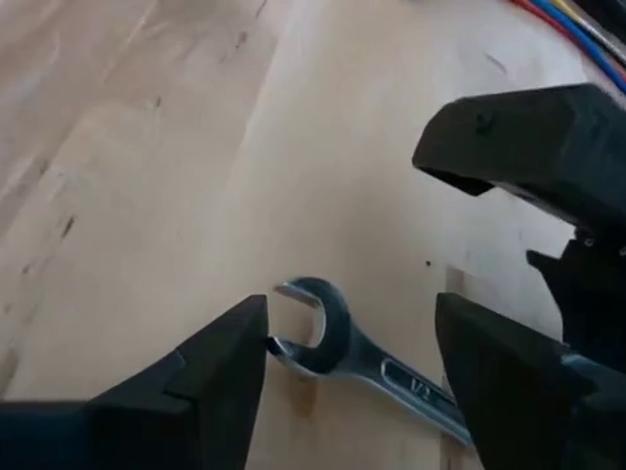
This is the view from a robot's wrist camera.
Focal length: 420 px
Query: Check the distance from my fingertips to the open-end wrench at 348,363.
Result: 1.5 cm
